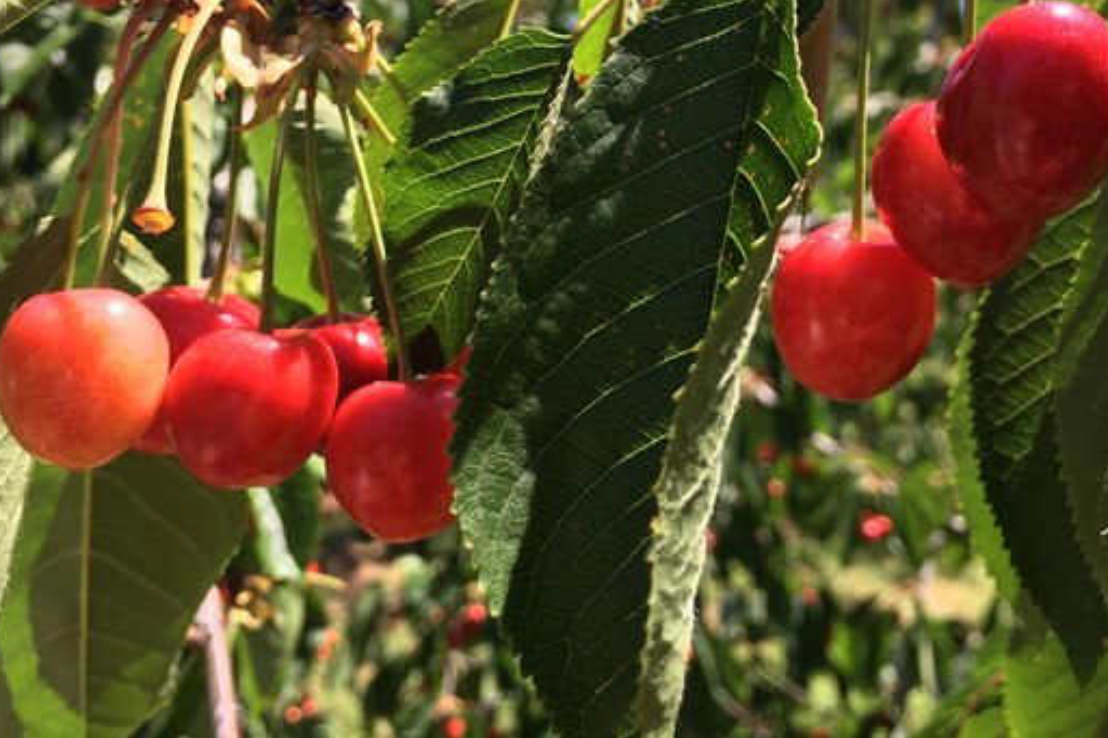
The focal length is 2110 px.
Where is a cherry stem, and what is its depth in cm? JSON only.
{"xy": [864, 89], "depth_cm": 25.3}
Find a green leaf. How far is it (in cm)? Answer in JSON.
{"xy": [622, 334], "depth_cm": 22.0}
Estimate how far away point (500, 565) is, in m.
0.221
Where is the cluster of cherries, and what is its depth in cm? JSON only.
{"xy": [230, 397], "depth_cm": 25.6}
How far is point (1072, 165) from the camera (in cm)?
22.4
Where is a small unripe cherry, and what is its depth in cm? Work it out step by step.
Location: (1037, 109)
Edge pixels: (990, 206), (1087, 9)
Size in pixels = √((1087 - 990)² + (206 - 9)²) = 220 px
Real size ≈ 2.3 cm
Depth = focal length · real size / size in pixels = 2110 · 2.3 / 220 = 22.1 cm
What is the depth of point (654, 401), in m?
0.218
